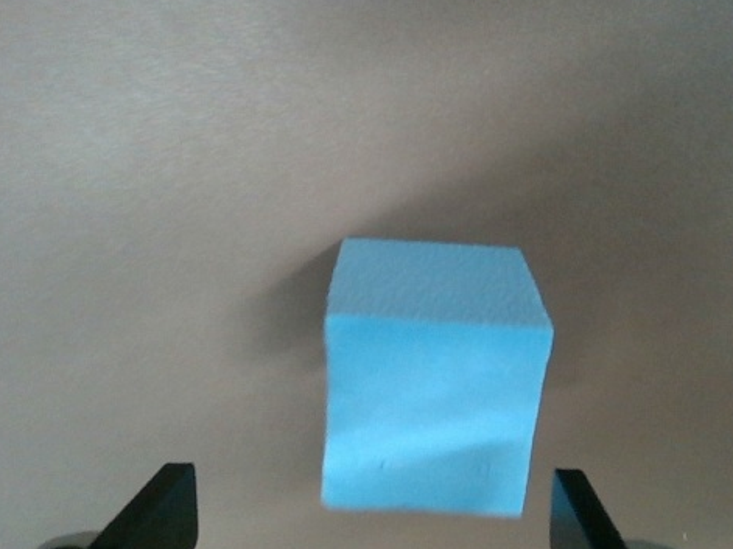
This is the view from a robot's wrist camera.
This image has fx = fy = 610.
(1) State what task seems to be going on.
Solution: The gripper seems to be lining up to pick up a blue block, or has just released it.
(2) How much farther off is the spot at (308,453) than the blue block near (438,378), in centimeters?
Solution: Around 8.4 cm.
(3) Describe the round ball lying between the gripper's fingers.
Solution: It's a block, not a ball.
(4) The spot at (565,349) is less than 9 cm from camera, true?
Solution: No.
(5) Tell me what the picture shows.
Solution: A light blue block sits on a plain greyish-brown surface, casting soft shadows, with two dark gripper fingertips at the bottom edge of the view.
